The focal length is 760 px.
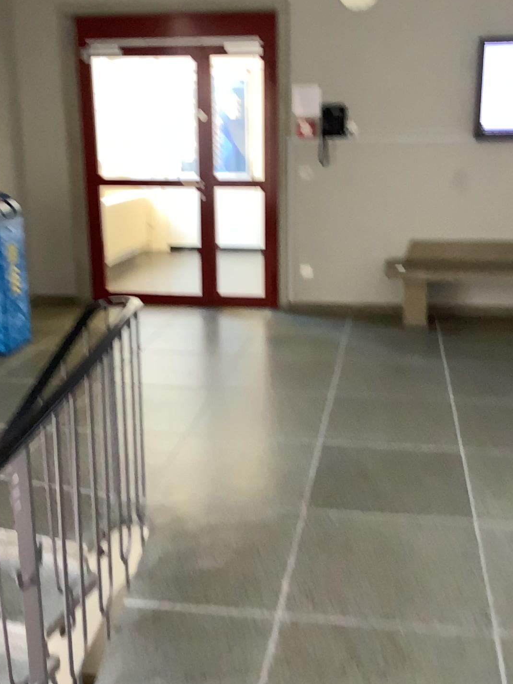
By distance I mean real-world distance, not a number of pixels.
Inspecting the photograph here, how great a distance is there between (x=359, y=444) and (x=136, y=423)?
4.24 feet

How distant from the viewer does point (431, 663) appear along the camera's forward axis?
228cm

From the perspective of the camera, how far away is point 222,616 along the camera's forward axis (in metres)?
2.51

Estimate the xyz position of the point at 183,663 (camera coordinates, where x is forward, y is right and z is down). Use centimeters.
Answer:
(231, -21, 94)

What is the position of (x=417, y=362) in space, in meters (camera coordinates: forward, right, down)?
(4.81, 1.02, 0.13)

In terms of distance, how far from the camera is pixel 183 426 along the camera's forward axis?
3.99 meters

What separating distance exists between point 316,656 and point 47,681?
0.78 meters

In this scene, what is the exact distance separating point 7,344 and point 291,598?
9.80ft

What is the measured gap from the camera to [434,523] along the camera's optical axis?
303 centimetres

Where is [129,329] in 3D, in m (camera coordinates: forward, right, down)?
(2.90, -0.48, -0.05)

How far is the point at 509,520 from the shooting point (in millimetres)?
3049

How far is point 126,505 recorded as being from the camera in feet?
9.03

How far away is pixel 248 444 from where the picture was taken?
148 inches

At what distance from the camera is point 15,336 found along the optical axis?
494cm

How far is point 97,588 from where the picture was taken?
8.59ft
